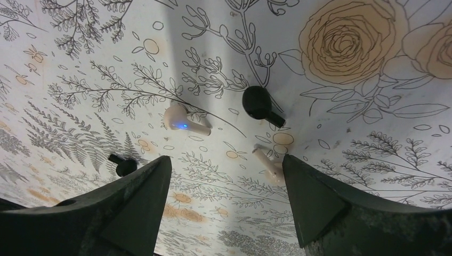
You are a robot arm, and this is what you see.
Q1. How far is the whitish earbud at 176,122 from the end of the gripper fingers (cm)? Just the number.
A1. 3.9

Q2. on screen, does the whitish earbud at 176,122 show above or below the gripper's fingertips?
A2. above

